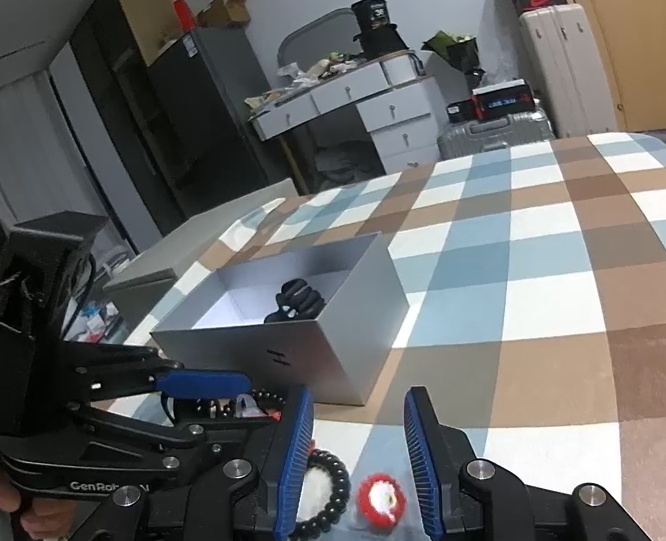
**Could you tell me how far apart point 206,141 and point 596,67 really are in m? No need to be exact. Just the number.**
2.1

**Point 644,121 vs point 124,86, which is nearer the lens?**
point 644,121

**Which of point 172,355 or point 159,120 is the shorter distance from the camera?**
point 172,355

